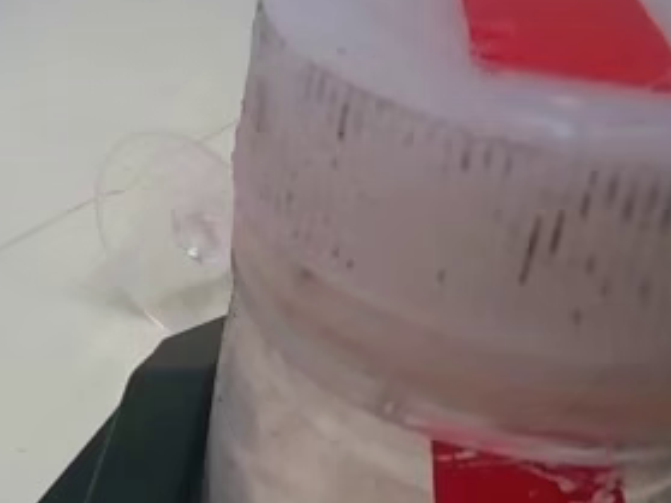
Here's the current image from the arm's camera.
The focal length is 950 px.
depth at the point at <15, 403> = 263 mm
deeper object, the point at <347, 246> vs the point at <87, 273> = The point at <87, 273>
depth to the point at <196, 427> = 70 mm
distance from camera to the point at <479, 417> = 59 mm
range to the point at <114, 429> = 72 mm
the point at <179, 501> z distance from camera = 65 mm
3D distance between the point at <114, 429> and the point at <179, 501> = 10 mm
